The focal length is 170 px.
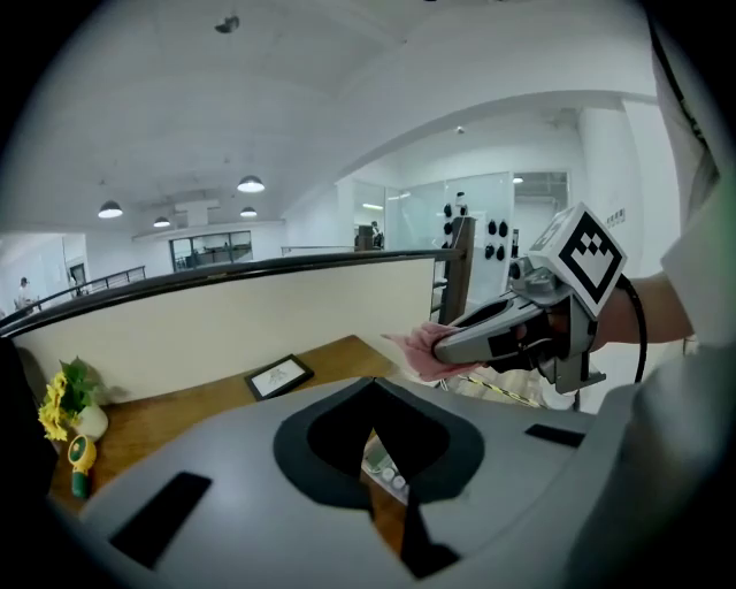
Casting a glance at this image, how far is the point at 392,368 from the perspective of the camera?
460 mm

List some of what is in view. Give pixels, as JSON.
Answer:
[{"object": "calculator", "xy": [386, 463]}]

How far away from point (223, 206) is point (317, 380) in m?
6.34

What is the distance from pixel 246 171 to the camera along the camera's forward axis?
326.3 cm

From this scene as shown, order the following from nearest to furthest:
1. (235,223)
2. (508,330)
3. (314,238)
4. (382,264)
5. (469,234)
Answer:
(508,330), (382,264), (469,234), (314,238), (235,223)

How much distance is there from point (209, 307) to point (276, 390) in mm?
257

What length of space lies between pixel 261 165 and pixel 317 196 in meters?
1.76

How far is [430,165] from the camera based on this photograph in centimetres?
294.4

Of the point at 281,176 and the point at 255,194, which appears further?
the point at 255,194

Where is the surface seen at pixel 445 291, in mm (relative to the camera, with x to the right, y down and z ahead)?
(578, -9, 1273)

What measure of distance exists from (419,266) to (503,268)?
2.68 m

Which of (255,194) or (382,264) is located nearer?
(382,264)

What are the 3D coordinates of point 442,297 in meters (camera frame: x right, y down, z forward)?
(0.548, 0.035, 1.271)

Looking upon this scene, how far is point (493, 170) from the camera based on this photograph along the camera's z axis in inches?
85.79

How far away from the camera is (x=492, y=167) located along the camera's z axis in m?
2.17

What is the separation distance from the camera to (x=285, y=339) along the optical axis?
1.557 feet

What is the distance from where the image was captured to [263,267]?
1.399 ft

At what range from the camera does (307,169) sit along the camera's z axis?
298.2cm
